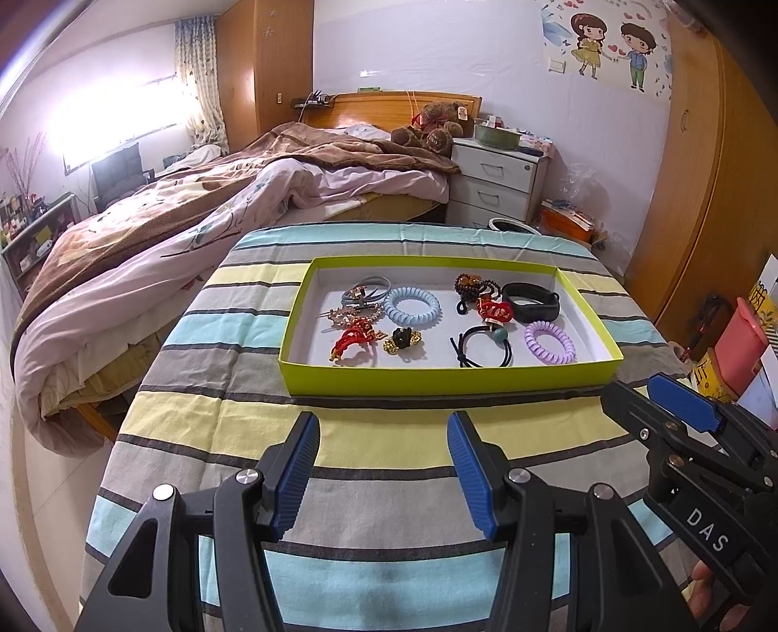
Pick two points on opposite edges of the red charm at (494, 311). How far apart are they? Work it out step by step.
Real size ≈ 3.6 cm
Edge pixels: (477, 303), (511, 319)
Size in pixels = √((511 − 477)² + (319 − 303)²) = 38 px
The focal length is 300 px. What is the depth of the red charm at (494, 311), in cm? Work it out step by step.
Depth = focal length × real size ÷ size in pixels = 300 × 3.6 ÷ 38 = 28.4 cm
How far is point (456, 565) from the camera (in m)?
0.128
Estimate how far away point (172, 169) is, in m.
1.683
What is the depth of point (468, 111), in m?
1.212
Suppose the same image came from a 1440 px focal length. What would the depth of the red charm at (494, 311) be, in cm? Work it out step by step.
Depth = focal length × real size ÷ size in pixels = 1440 × 3.6 ÷ 38 = 136.4 cm
